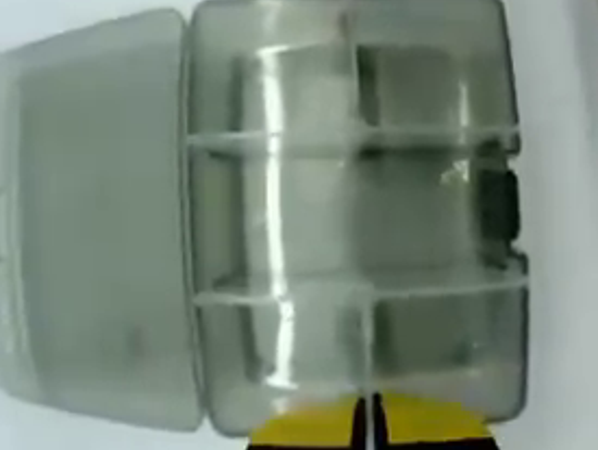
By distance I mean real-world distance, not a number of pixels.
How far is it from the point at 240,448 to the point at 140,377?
2.46 inches

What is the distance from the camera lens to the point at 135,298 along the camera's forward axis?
0.19 metres

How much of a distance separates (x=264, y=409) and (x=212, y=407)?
25 millimetres

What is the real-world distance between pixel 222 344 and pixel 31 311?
10.8 centimetres

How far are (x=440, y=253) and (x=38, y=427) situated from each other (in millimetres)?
240

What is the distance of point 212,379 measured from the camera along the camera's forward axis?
16.5cm

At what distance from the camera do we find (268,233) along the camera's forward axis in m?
0.20

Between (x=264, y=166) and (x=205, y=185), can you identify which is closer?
(x=205, y=185)

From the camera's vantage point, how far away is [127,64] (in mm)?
186

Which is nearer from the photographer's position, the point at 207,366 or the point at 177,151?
the point at 207,366

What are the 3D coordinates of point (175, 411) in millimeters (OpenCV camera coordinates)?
(-52, 75, 172)

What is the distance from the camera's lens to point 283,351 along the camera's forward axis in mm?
202

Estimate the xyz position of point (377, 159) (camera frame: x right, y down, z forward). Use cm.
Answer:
(3.4, -2.8, 19.6)

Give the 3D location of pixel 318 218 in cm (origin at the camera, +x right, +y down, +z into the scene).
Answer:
(0.8, -0.3, 19.9)

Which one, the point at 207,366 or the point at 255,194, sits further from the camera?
the point at 255,194

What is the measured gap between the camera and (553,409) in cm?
19.0

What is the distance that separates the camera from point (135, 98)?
19.5 centimetres

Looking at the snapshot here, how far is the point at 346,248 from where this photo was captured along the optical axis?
0.20 m

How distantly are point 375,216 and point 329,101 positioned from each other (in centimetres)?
5.4

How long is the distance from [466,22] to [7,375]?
25.9 centimetres

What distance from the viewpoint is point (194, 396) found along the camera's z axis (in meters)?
0.18
